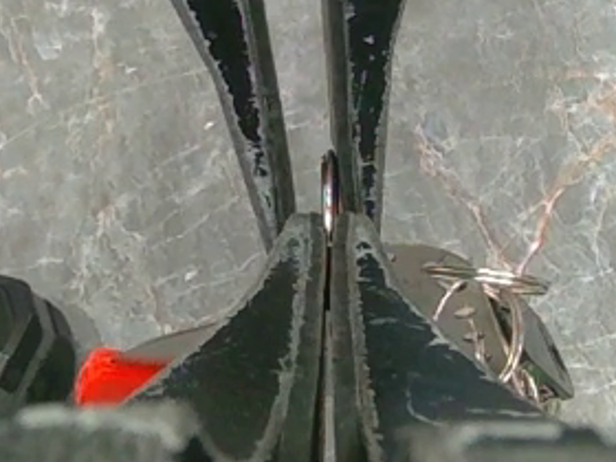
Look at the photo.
Question: Are the camera and the surface at column 42, row 45 separated by more than 20 centimetres? Write 1 for yes and 0 for no.
Answer: 1

Question: Given the surface at column 199, row 375 and the surface at column 586, row 58, return the one closer to the camera.
Answer: The surface at column 199, row 375 is closer to the camera.

Question: farther from camera: the surface at column 353, row 100 than the surface at column 49, row 93? Write 1 for yes and 0 for no.
Answer: 0

Question: From the camera, how far is the surface at column 69, row 216?
Answer: It's about 42.5 centimetres away.

Question: How far does the camera sit from the surface at column 414, row 56?
Answer: That's 41.6 centimetres.

